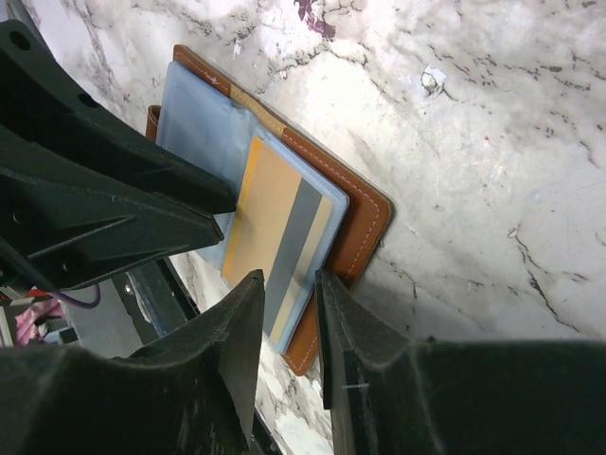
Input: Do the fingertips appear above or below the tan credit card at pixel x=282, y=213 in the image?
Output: below
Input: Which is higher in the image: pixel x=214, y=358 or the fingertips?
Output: the fingertips
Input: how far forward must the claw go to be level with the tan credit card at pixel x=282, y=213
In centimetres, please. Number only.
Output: 2.6
